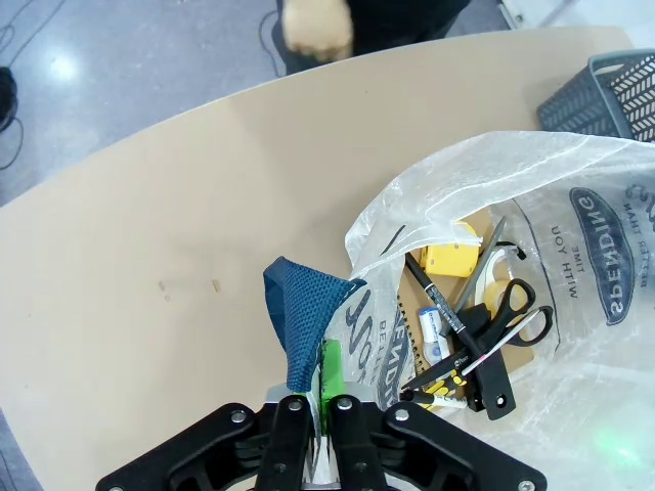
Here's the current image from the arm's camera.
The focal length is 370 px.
**i need the depth for the spot at 534,33
Report lengths in inches.**
16.1 inches

**Does the spot at 158,241 sit beyond the 20 inches mark from the camera?**
no

**How far does the camera sit from the spot at 31,161, in inches?**
39.6 inches

**Depth estimate for the spot at 48,62, please. Report lengths in inches.**
40.0 inches

**Tell me the distance from the camera to the spot at 244,311. Report lengths in inches.**
14.3 inches

**Determine whether the spot at 101,81 is positioned farther from the camera than the spot at 293,159.**
yes

